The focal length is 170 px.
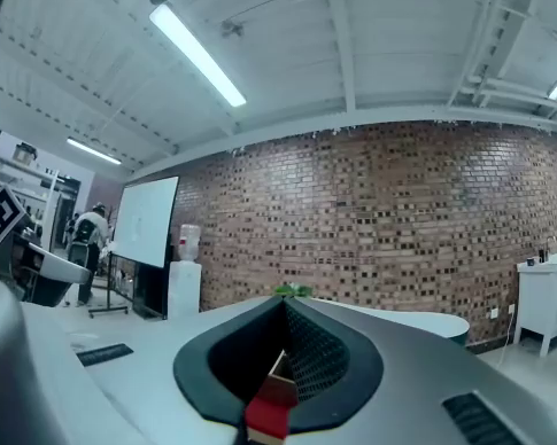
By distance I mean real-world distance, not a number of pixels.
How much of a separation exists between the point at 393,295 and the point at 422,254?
485mm

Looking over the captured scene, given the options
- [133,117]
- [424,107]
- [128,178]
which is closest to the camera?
[424,107]

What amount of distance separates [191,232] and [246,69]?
2151 mm

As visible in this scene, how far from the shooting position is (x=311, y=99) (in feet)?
6.64

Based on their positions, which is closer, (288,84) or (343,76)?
(343,76)

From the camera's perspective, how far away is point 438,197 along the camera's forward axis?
4.529 feet

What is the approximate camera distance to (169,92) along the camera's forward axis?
1838 mm

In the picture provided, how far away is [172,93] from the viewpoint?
73.50 inches

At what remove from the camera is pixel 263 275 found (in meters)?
1.95

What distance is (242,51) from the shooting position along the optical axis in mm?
1349

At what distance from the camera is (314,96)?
1.98 meters

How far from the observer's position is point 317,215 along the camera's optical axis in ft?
6.04

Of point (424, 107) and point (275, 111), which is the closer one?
point (424, 107)

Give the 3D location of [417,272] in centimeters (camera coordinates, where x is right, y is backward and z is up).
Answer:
(131.9, -137.3, -50.3)

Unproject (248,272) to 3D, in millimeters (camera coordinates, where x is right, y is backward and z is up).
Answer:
(-355, -2029, -597)

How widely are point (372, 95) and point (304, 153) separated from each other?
1284 millimetres

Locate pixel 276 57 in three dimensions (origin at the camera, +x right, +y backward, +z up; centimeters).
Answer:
(-3.6, -143.9, 181.4)

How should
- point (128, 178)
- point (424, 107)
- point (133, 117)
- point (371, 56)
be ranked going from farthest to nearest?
point (128, 178), point (133, 117), point (424, 107), point (371, 56)

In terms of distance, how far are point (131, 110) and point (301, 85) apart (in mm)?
2791

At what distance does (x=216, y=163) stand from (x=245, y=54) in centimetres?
161.4

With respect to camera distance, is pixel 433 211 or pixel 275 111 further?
pixel 275 111

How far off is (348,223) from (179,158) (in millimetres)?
3221

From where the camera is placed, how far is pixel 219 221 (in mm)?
2324
